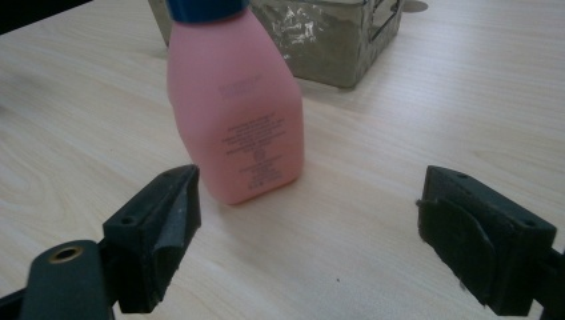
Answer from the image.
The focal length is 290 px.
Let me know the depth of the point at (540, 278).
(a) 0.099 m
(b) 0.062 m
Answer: b
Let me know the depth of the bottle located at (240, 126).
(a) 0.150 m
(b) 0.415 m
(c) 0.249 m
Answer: a
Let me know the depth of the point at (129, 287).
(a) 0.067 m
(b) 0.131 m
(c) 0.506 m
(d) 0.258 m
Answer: a
